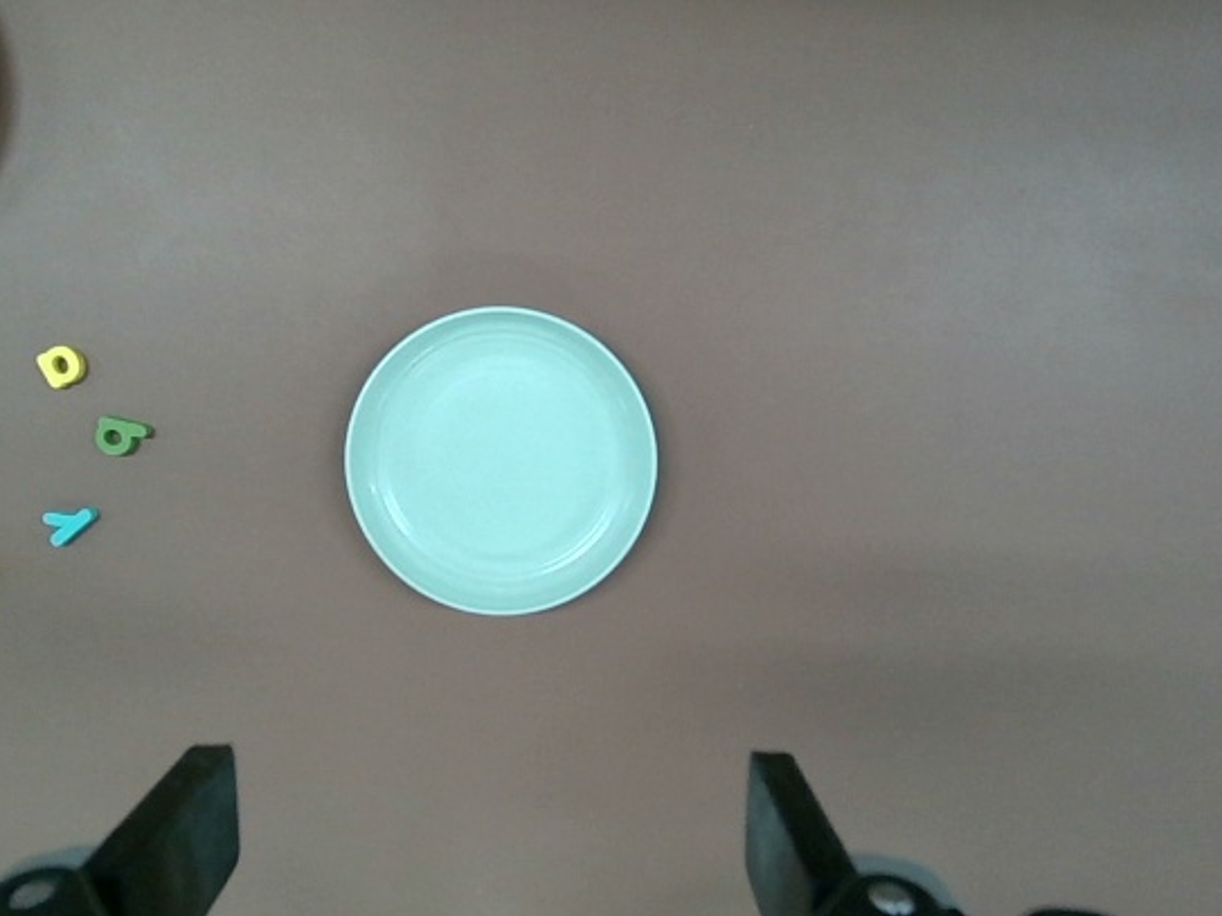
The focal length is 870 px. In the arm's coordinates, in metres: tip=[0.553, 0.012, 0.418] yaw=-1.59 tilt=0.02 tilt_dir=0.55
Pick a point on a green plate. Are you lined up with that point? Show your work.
Green plate: at (500, 462)
Where the gripper would land: (541, 481)
Gap right in the image ≈ -0.026 m
Gap up in the image ≈ 0.012 m
Image right, in the arm's axes = (cos(yaw), sin(yaw)) = (cos(-1.59), sin(-1.59)) = (-0.019, -1.000)
Image up, in the arm's axes = (-sin(yaw), cos(yaw)) = (1.000, -0.019)
Move = gap right × image right + gap up × image up = -0.026 × (-0.019, -1.000) + 0.012 × (1.000, -0.019) = (0.012, 0.026) m
New position = tip + move = (0.553, 0.012) + (0.012, 0.026) = (0.565, 0.038) m
Length of the move = √(0.012² + 0.026²) = 0.029 m
Lined up (within 0.02 m)? 0.029 ≥ 0.02, so no
